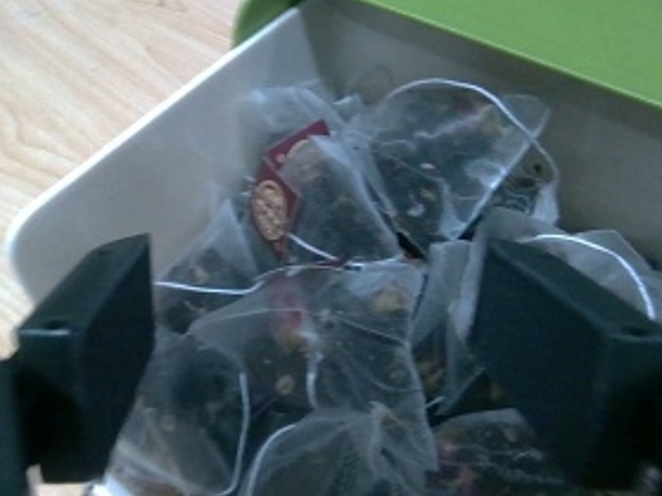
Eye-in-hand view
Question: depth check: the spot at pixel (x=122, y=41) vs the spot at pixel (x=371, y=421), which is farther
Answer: the spot at pixel (x=122, y=41)

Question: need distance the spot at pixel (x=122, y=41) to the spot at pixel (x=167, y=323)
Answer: 27.9 cm

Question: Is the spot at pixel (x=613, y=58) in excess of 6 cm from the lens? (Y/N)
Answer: Y

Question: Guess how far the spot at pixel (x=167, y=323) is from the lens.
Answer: 12.7 cm

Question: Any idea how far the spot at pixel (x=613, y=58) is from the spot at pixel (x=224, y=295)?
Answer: 10.6 cm

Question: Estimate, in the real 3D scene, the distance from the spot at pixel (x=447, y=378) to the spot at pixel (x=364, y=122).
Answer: 6.6 cm

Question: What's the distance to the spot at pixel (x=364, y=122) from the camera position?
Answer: 13.6 cm

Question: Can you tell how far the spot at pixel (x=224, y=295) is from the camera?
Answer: 12.5 cm

